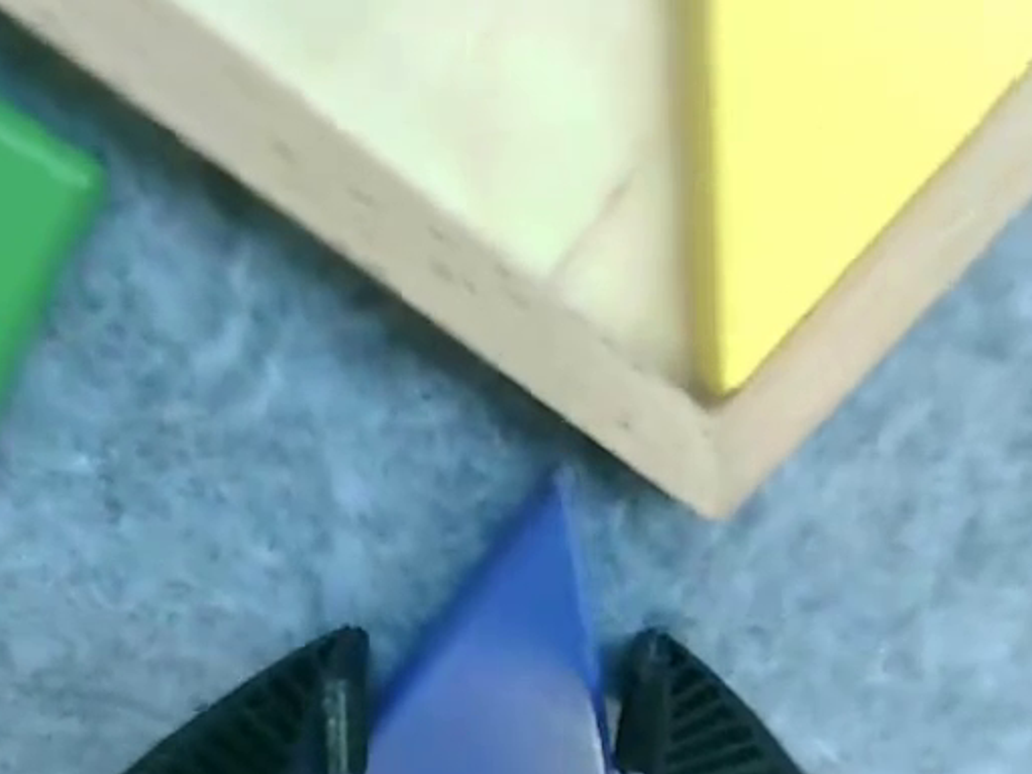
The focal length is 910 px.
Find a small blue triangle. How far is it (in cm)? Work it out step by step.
Pixel: (489, 742)
Opposite edges: (375, 728), (600, 694)
Span in the image = √((600 − 375)² + (728 − 694)²) = 228 px
Physical span ≈ 2.8 cm
Depth = focal length × physical span ÷ span in the image = 910 × 2.8 ÷ 228 = 11.2 cm
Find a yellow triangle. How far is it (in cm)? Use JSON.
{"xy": [831, 106], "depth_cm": 8.1}
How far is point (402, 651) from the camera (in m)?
0.114
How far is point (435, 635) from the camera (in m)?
0.112
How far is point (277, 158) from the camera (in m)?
0.085
